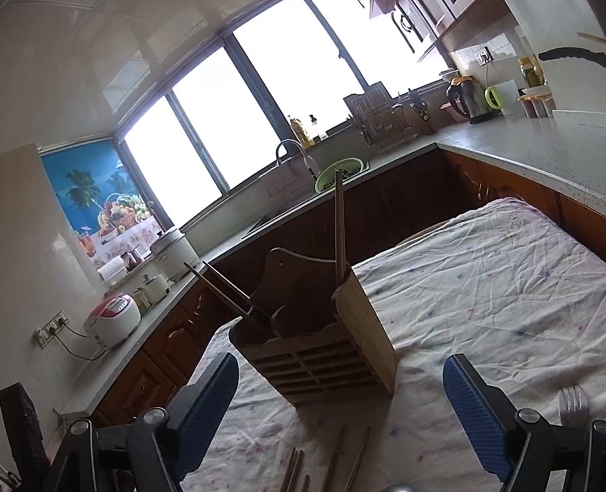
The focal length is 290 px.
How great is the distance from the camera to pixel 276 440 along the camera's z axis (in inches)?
11.96

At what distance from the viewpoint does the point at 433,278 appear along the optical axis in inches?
16.63

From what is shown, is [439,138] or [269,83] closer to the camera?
[439,138]

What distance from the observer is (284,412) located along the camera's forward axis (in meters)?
0.344

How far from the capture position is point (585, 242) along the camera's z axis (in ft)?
1.093

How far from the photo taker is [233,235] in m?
2.125

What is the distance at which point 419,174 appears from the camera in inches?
50.08

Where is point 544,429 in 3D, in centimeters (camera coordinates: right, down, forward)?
(6.4, 4.8, 4.7)

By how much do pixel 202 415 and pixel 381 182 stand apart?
1360 millimetres

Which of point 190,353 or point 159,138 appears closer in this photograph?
point 190,353

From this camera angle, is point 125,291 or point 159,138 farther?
point 159,138

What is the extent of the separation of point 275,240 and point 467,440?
142.2cm

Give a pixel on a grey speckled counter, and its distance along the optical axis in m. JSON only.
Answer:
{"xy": [570, 152], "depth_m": 0.391}

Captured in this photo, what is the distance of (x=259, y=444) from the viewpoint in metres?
0.311

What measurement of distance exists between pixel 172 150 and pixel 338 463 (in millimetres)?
2578

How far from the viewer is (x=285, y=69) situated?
1895 mm

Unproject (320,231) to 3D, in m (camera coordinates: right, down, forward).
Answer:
(0.089, -0.074, 1.491)

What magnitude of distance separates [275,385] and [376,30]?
7.338ft
